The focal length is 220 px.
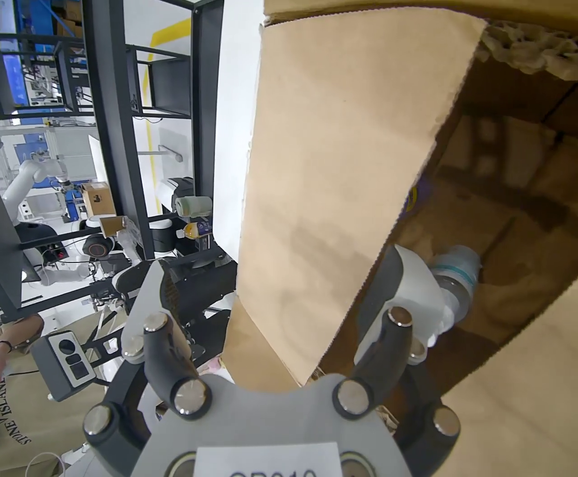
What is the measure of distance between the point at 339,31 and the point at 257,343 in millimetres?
255

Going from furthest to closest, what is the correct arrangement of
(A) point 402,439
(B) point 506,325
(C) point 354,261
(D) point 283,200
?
1. (B) point 506,325
2. (D) point 283,200
3. (C) point 354,261
4. (A) point 402,439

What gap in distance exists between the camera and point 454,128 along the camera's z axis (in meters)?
0.190

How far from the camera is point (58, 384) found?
0.198 meters

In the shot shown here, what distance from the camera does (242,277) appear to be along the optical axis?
0.741ft

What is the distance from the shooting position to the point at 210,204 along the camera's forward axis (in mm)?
873

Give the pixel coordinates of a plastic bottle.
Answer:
(457,270)

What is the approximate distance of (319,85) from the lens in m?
0.109

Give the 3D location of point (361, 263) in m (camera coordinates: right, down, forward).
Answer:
(0.042, 0.014, 0.117)

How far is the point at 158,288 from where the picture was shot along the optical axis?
9.5 cm

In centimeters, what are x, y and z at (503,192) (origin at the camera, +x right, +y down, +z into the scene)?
(19.1, -4.0, 17.6)

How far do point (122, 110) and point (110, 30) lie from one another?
0.486 ft

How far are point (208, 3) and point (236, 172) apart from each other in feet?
2.241

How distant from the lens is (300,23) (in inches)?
4.23

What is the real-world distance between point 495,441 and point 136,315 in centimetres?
17.4

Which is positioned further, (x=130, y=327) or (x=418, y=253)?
(x=418, y=253)

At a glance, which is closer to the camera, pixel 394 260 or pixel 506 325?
pixel 394 260

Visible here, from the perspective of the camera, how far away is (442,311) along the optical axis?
76 mm
